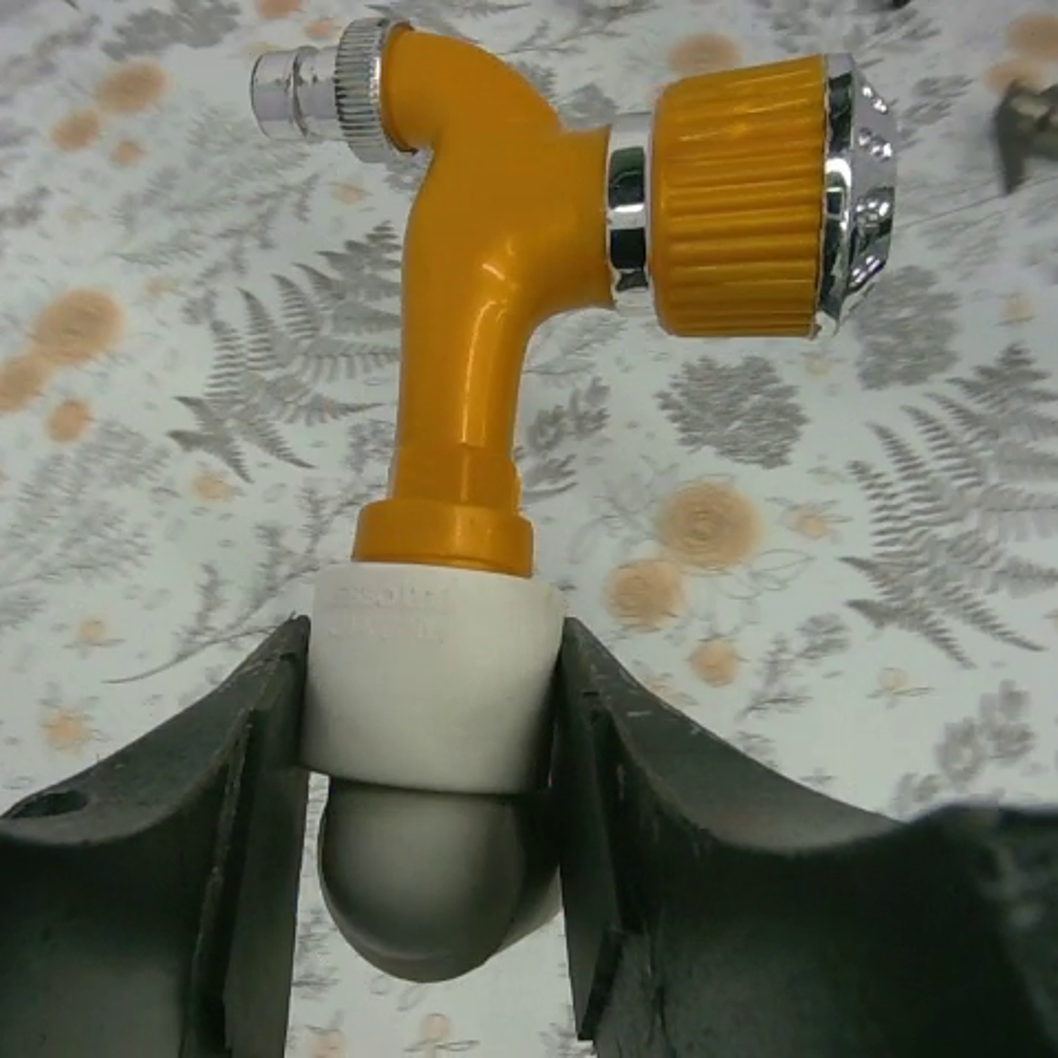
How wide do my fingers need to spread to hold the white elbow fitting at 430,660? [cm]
3.1 cm
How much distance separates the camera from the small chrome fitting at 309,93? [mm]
149 mm
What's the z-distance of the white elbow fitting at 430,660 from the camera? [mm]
114 mm
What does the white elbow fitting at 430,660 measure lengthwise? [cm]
5.6 cm
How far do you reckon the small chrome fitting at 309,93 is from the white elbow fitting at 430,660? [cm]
10.2 cm
